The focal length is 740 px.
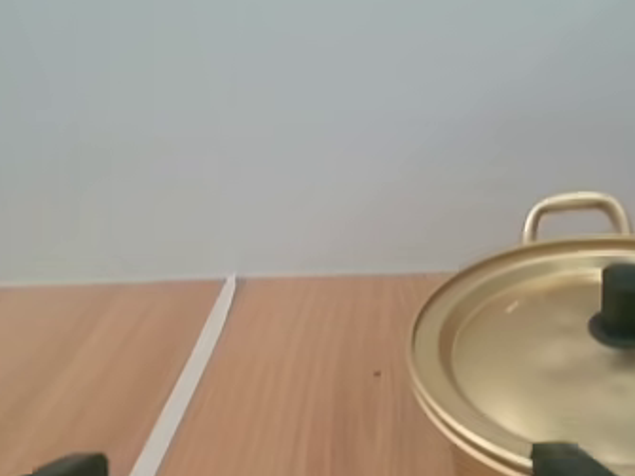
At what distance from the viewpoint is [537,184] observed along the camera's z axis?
0.466m

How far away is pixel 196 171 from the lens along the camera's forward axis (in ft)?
1.626

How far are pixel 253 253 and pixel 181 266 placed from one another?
53 mm

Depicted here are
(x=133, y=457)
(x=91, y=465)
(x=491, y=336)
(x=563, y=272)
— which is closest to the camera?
(x=91, y=465)

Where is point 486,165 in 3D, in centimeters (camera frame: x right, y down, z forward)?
(10.7, -4.5, 46.5)

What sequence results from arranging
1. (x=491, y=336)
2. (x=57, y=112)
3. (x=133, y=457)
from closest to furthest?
(x=491, y=336), (x=133, y=457), (x=57, y=112)

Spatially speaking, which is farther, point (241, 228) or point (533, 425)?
point (241, 228)

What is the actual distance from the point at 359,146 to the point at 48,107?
0.194 m

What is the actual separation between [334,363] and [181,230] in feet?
0.525

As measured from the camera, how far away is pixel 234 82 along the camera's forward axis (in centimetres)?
46.6

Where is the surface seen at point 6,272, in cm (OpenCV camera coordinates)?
(-21.8, 2.6, 55.1)

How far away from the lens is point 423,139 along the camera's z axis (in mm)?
464

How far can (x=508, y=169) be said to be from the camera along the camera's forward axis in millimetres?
464

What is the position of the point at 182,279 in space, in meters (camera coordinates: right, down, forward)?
(-0.093, 0.030, 0.533)

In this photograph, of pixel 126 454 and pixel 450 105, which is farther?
pixel 450 105

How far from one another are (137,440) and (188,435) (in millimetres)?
26

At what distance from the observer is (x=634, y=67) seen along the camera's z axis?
0.427 m

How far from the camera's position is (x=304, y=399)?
38.7 centimetres

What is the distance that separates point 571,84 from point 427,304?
20.2 cm

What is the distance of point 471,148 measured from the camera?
463 millimetres

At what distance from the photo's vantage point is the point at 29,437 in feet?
1.265

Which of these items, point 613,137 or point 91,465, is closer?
point 91,465
